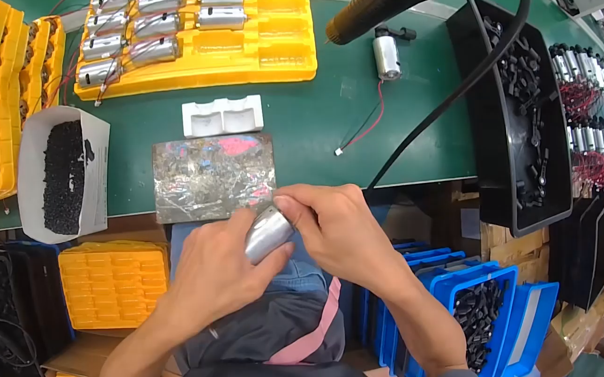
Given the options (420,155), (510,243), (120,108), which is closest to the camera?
(120,108)

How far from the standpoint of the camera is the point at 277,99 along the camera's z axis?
357mm

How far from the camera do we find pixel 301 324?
42.9 centimetres

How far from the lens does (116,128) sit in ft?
1.01

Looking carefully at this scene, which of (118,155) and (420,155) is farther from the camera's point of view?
(420,155)

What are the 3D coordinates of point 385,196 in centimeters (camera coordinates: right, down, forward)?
(37.9, 3.3, 127.5)

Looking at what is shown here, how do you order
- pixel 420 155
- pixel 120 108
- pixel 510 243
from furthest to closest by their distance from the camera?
pixel 510 243
pixel 420 155
pixel 120 108

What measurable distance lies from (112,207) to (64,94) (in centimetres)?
17.7

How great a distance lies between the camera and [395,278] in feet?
0.76

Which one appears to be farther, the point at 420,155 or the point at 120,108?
the point at 420,155

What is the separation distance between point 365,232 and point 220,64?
260 mm

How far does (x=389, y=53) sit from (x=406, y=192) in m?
0.94

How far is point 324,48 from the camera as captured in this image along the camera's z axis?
1.216 feet

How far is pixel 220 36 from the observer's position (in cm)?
32.8

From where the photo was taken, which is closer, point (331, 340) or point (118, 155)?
point (118, 155)

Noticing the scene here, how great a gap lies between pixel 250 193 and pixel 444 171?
11.97 inches

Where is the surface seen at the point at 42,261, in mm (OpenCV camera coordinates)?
(-721, 196, 536)

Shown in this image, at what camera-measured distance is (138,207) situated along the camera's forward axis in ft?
1.04

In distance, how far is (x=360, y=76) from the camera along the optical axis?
38.0cm

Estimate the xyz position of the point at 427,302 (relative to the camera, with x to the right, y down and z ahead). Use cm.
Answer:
(12.7, 11.1, 25.0)

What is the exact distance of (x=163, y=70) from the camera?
1.015ft

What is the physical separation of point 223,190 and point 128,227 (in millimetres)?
680

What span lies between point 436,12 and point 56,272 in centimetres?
115.1
